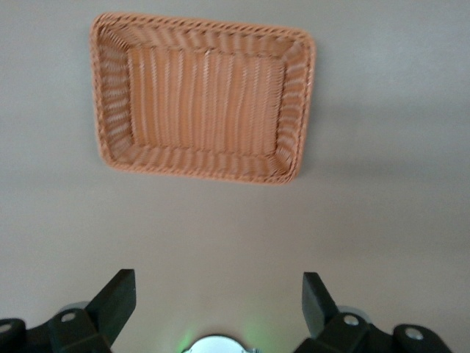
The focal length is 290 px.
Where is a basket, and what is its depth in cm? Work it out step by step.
Location: (203, 98)
Edge pixels: (94, 88), (308, 108)
Size in the image = √((308 − 94)² + (108 − 88)²) = 215 px
Physical size ≈ 34.3 cm
Depth = focal length × physical size / size in the image = 290 × 34.3 / 215 = 46.3 cm
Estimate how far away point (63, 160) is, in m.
0.552
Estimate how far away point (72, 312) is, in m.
0.110
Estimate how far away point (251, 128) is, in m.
0.518
